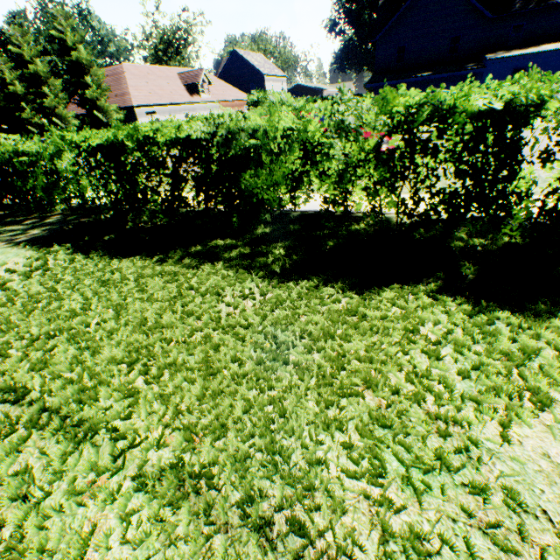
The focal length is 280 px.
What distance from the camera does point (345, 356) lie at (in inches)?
91.6

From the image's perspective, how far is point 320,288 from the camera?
315 centimetres

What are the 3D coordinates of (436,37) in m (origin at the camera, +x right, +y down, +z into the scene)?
(15.82, -24.59, 28.36)

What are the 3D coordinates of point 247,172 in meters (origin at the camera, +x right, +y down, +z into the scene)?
(-0.51, -1.66, 4.34)

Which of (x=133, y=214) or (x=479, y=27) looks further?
(x=479, y=27)

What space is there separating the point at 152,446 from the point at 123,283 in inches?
96.7

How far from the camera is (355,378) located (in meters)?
2.08

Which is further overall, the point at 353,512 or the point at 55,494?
the point at 55,494

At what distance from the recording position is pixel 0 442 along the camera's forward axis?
1.99 meters

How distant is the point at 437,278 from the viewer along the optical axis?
3.10 m

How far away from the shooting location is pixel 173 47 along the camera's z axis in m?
52.1

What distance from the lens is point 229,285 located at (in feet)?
11.2

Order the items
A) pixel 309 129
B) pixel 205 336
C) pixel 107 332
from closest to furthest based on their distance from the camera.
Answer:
pixel 205 336 → pixel 107 332 → pixel 309 129

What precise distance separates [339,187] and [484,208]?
1775mm

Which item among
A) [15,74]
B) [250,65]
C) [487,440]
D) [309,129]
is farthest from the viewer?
[250,65]

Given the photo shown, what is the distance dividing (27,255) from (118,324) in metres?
3.77

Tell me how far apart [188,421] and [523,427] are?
6.98ft

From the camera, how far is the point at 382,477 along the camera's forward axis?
5.14ft

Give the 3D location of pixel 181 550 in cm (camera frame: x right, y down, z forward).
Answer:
(-49, 136, 140)

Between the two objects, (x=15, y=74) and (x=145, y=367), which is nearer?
(x=145, y=367)

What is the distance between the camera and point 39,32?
31562mm

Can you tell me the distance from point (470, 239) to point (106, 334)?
4.62 meters

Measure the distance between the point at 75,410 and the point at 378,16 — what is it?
4362cm
